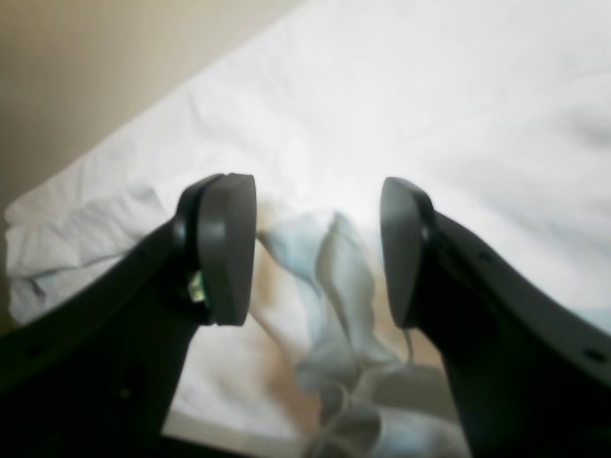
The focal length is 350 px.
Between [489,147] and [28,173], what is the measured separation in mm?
538

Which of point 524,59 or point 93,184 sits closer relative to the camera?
point 524,59

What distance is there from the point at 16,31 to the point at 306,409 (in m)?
0.604

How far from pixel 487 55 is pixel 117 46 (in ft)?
1.055

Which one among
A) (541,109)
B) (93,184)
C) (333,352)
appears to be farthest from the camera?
(93,184)

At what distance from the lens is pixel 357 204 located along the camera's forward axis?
7.26 inches

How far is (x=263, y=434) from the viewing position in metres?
0.229

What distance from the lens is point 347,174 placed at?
188 millimetres

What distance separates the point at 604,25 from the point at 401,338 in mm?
150

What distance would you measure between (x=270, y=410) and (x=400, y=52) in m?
0.221

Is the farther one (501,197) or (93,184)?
(93,184)

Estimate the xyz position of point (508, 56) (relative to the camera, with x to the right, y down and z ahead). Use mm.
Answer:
(84, -71, 141)

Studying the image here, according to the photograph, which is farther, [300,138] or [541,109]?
[300,138]

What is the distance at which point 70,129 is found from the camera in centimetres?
38.3

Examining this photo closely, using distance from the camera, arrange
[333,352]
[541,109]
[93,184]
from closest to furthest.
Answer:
1. [541,109]
2. [333,352]
3. [93,184]

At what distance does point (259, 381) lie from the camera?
0.753ft

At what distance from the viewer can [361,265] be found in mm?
182

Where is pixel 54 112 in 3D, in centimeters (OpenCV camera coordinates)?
(-29.0, -13.5, 40.8)

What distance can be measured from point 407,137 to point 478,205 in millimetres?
46

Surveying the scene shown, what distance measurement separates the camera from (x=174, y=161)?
277mm

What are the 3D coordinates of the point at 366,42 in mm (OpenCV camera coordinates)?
(32, -96, 179)

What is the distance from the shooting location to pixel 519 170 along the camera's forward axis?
141mm

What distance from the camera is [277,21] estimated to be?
8.43 inches
